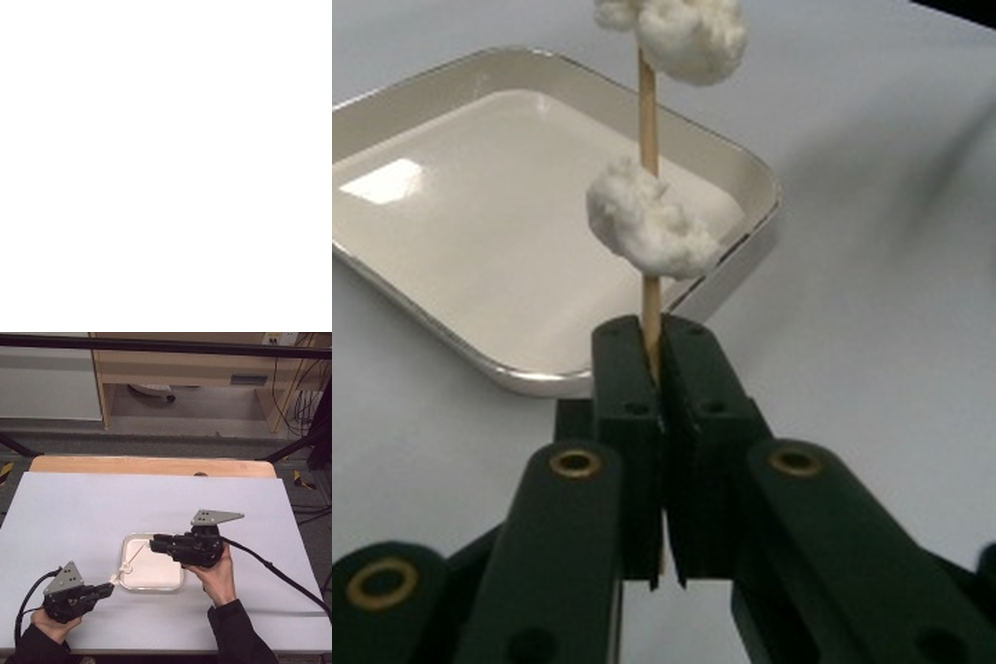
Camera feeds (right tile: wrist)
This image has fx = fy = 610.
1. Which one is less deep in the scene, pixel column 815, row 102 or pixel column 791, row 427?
pixel column 791, row 427
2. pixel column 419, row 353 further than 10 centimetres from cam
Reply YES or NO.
YES
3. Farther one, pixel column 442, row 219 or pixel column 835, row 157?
pixel column 835, row 157
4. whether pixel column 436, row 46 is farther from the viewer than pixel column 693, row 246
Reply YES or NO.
YES
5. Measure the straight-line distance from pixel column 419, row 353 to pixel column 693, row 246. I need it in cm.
12.1
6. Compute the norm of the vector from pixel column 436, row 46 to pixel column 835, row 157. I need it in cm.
20.7
